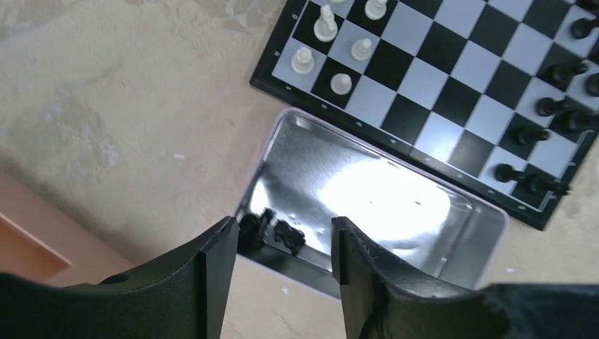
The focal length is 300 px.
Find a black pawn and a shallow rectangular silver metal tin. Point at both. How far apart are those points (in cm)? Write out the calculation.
Black pawn: at (549, 107), depth ~ 24.5 cm
Shallow rectangular silver metal tin: at (325, 176), depth ~ 26.3 cm
Difference in the image plane ~ 19.1 cm
Depth difference = 26.3 - 24.5 = 1.8 cm
Distance = sqrt(difference in the image plane**2 + depth difference**2) = sqrt(19.1**2 + 1.8**2) = 19.2 cm
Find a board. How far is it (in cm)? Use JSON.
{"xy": [450, 81], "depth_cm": 24.5}
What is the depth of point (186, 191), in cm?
26.2
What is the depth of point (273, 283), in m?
0.274
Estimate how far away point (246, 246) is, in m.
0.237
